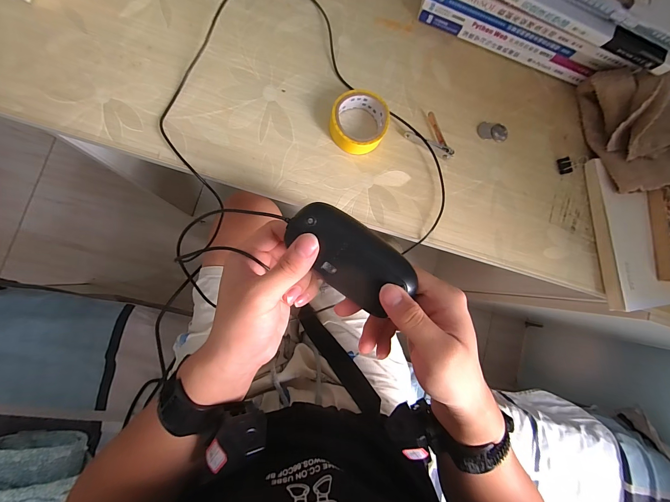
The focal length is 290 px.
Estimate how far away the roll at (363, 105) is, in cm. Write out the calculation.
Edges: (358, 89), (358, 155)
True size ≈ 7.0 cm
Size in the image = 155 - 89 = 66 px
Depth = focal length * true size / size in the image = 290 * 7.0 / 66 = 30.8 cm
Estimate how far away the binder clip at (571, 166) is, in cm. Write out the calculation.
Edges: (557, 169), (587, 158)
True size ≈ 4.0 cm
Size in the image = sqrt((587 - 557)^2 + (169 - 158)^2) = 32 px
Depth = focal length * true size / size in the image = 290 * 4.0 / 32 = 36.2 cm
